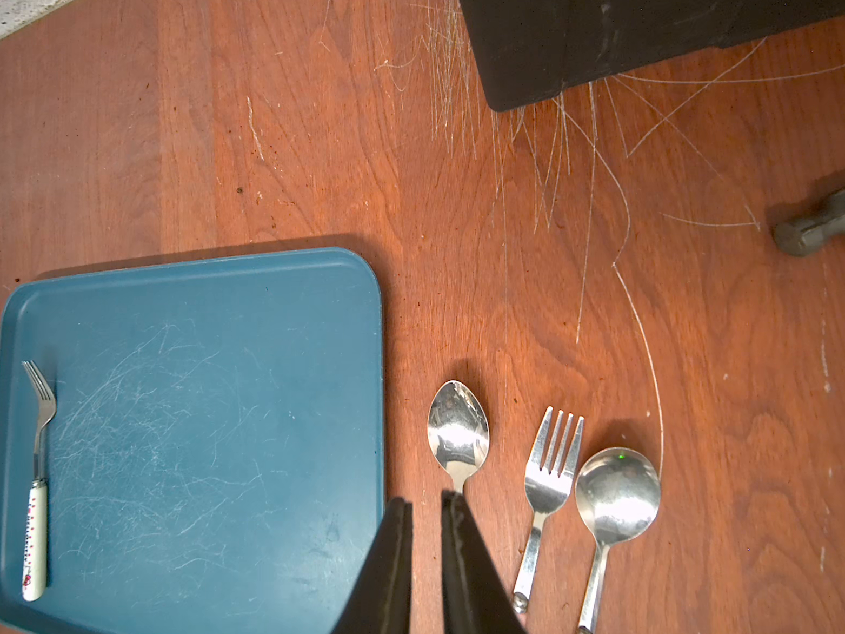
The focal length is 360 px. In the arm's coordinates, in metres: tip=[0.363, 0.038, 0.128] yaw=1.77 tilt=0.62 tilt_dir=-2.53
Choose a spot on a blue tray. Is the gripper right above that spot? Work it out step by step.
Blue tray: pixel (214, 431)
Where the gripper would land: (435, 520)
Error right in the picture ≈ -0.195 m
Error up in the picture ≈ -0.013 m (measured parallel to the ground, though from here the point appears above the landing spot)
Picture right, in the arm's axes = (cos(yaw), sin(yaw)) = (cos(1.77), sin(1.77)) = (-0.198, 0.980)
Picture up, in the arm's axes = (-sin(yaw), cos(yaw)) = (-0.980, -0.198)
Move = error right × picture right + error up × picture up = -0.195 × (-0.198, 0.980) + (-0.013) × (-0.980, -0.198) = (0.051, -0.189) m
New position = tip + move = (0.363, 0.038) + (0.051, -0.189) = (0.414, -0.151) m
Distance to move = √(0.051² + (-0.189)²) = 0.196 m
Lined up (within 0.02 m)? 0.196 ≥ 0.02, so no
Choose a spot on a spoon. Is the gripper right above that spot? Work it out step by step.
Spoon: pixel (459, 431)
Where the gripper would land: (435, 520)
Error right in the picture ≈ -0.016 m (measured parallel to the ground, though from here the point appears right of the landing spot)
Error up in the picture ≈ 0.001 m
Picture right, in the arm's axes = (cos(yaw), sin(yaw)) = (cos(1.77), sin(1.77)) = (-0.198, 0.980)
Picture up, in the arm's axes = (-sin(yaw), cos(yaw)) = (-0.980, -0.198)
Move = error right × picture right + error up × picture up = -0.016 × (-0.198, 0.980) + 0.001 × (-0.980, -0.198) = (0.002, -0.016) m
New position = tip + move = (0.363, 0.038) + (0.002, -0.016) = (0.365, 0.022) m
Distance to move = √(0.002² + (-0.016)²) = 0.016 m
Lined up (within 0.02 m)? 0.016 < 0.02, so yes
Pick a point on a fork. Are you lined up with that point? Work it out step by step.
Fork: pixel (34, 562)
Where the gripper would land: (435, 520)
Error right in the picture ≈ -0.370 m
Error up in the picture ≈ -0.122 m
Picture right, in the arm's axes = (cos(yaw), sin(yaw)) = (cos(1.77), sin(1.77)) = (-0.198, 0.980)
Picture up, in the arm's axes = (-sin(yaw), cos(yaw)) = (-0.980, -0.198)
Move = error right × picture right + error up × picture up = -0.370 × (-0.198, 0.980) + (-0.122) × (-0.980, -0.198) = (0.193, -0.338) m
New position = tip + move = (0.363, 0.038) + (0.193, -0.338) = (0.556, -0.300) m
Distance to move = √(0.193² + (-0.338)²) = 0.389 m
Lined up (within 0.02 m)? 0.389 ≥ 0.02, so no
